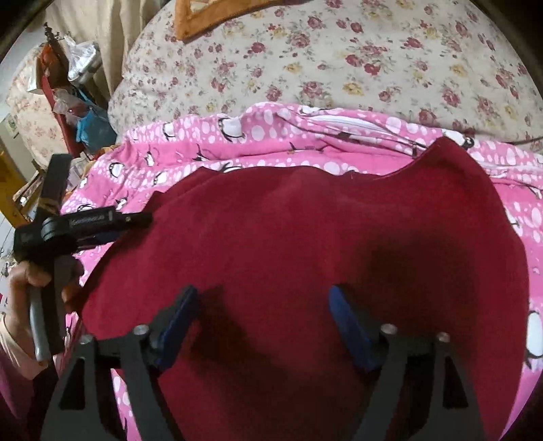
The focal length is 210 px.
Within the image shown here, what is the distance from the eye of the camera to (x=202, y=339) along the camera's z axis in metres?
0.110

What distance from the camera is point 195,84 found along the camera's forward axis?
35.0 centimetres

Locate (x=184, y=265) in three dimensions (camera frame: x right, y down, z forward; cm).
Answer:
(-6.0, 2.6, 15.1)

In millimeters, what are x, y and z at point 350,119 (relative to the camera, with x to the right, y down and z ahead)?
(102, -130, 200)

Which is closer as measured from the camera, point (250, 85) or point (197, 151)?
point (250, 85)

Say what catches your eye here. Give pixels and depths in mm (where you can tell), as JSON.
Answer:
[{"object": "orange cushion", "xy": [210, 13]}, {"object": "cream floral bedcover", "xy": [339, 57]}, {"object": "dark red garment", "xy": [305, 244], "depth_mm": 131}, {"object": "pink penguin-print blanket", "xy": [257, 135], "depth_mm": 278}]

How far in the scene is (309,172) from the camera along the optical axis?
0.577 ft

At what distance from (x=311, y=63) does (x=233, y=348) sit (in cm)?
34.6

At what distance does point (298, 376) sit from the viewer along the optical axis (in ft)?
0.279

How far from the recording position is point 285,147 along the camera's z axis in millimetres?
270

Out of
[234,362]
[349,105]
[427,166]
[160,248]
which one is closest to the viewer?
[234,362]

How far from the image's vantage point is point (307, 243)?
13.1cm

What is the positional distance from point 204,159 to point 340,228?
320 mm

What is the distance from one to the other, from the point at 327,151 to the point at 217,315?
0.233 metres

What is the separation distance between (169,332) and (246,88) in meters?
0.351

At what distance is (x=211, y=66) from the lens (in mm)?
307

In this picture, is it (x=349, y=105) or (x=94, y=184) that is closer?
(x=349, y=105)

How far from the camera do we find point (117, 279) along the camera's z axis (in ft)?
0.551
